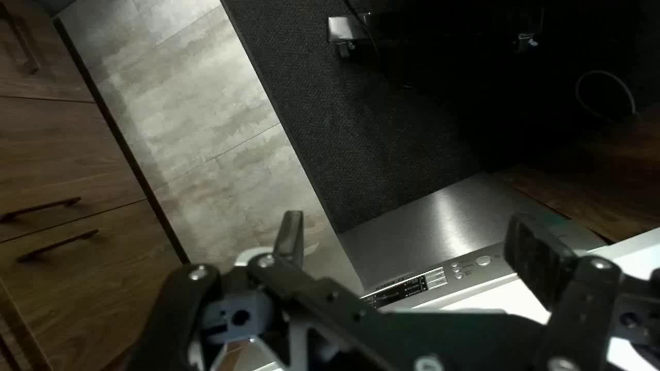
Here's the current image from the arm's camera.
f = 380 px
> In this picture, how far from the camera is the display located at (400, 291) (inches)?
Looks like 23.4 inches.
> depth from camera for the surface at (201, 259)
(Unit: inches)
It's about 59.3 inches away.
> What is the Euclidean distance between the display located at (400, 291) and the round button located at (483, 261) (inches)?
About 5.3 inches, straight-line.
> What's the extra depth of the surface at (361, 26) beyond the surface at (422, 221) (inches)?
My estimate is 9.1 inches.
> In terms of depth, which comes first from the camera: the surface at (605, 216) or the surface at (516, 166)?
The surface at (605, 216), I think.
